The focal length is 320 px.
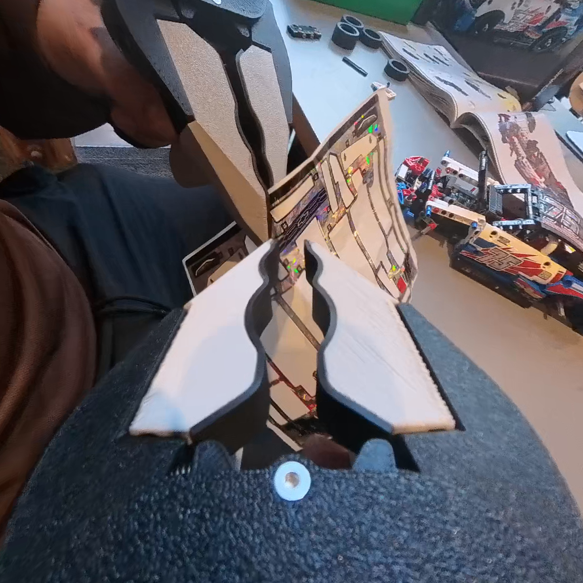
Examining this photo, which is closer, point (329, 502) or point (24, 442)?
point (329, 502)

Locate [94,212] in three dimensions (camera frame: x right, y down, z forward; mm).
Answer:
(-211, -86, 341)

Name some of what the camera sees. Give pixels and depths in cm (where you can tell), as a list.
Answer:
- sticker sheet [359,193]: 18.2 cm
- table [532,411]
- open instruction booklet [470,94]: 52.0 cm

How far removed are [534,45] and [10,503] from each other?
921 mm

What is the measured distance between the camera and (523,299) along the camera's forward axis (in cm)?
34.0

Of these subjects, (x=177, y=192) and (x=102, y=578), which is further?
(x=177, y=192)

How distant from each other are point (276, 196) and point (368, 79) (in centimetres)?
47.6

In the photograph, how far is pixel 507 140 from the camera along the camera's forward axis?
1.565ft

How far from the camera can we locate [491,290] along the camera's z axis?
13.62 inches

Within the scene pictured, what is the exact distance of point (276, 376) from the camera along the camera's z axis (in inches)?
7.24

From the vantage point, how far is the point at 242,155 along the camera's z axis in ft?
0.471

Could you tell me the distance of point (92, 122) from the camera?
0.241 m

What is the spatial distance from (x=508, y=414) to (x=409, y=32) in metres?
0.865

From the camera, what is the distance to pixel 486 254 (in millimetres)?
329

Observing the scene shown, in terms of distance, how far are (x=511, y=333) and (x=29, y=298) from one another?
41.3 centimetres

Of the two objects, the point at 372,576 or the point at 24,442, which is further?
the point at 24,442

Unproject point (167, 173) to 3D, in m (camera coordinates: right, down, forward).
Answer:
(-0.432, -0.418, 1.100)

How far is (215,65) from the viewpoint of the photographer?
0.455 feet
